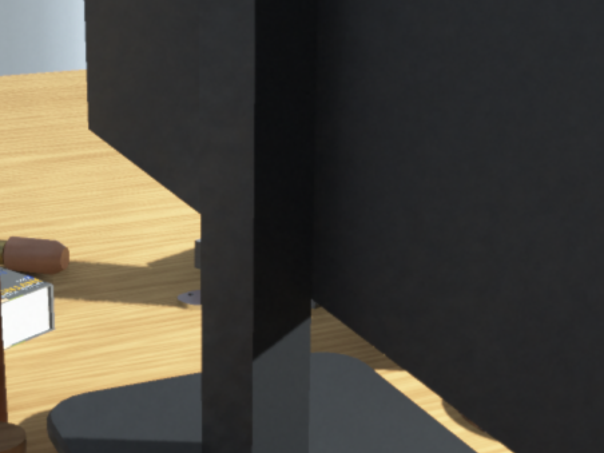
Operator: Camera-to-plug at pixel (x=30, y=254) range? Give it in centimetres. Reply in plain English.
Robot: 78.6 centimetres from the camera.
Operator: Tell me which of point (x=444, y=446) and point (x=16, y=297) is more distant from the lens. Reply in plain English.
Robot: I'd go with point (x=16, y=297).
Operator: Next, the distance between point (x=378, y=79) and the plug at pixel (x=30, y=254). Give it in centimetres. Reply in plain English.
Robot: 41.7 centimetres
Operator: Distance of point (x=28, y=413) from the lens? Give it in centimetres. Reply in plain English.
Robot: That's 61.2 centimetres.
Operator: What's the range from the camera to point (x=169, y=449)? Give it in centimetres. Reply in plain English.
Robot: 56.0 centimetres.
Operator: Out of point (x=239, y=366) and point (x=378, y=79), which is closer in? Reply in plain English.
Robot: The closer one is point (x=378, y=79).
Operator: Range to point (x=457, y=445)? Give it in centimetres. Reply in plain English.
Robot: It's about 57.0 centimetres away.
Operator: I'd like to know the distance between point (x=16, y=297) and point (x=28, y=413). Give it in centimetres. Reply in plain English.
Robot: Best guess: 9.1 centimetres.
